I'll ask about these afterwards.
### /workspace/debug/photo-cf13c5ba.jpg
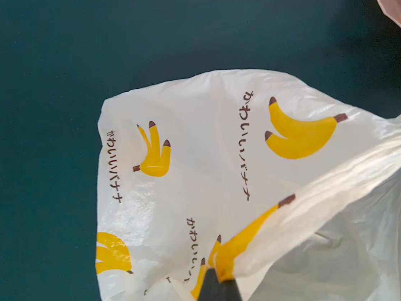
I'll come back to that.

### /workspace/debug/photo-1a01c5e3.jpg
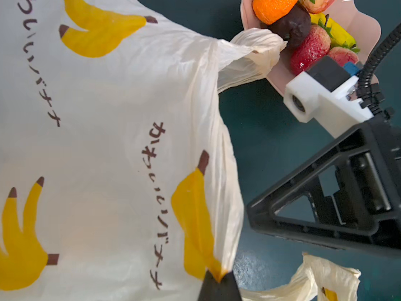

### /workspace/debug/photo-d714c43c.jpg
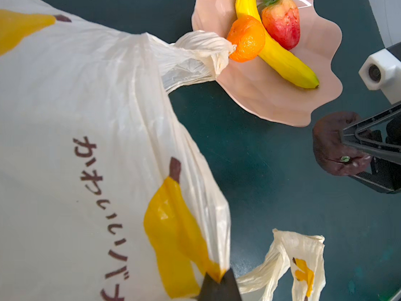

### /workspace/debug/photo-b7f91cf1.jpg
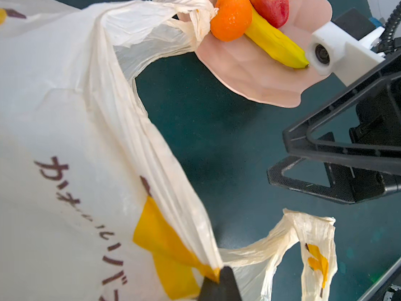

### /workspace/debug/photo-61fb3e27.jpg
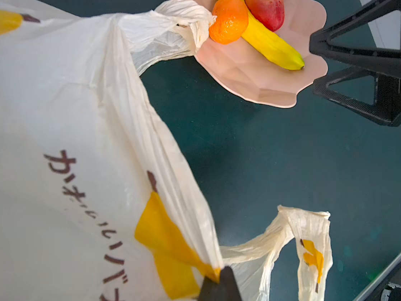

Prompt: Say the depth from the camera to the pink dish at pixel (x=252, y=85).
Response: 13.5 inches

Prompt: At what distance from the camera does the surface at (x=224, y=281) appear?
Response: 3.3 inches

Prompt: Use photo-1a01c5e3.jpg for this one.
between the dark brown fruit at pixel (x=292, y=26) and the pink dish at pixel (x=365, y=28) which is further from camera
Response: The pink dish

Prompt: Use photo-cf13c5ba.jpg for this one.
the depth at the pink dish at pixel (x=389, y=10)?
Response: 11.4 inches

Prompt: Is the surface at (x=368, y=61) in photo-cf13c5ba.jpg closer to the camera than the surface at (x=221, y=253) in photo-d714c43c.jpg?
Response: No

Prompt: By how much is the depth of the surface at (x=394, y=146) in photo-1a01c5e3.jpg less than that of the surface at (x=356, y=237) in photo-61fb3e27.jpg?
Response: 10.1 inches

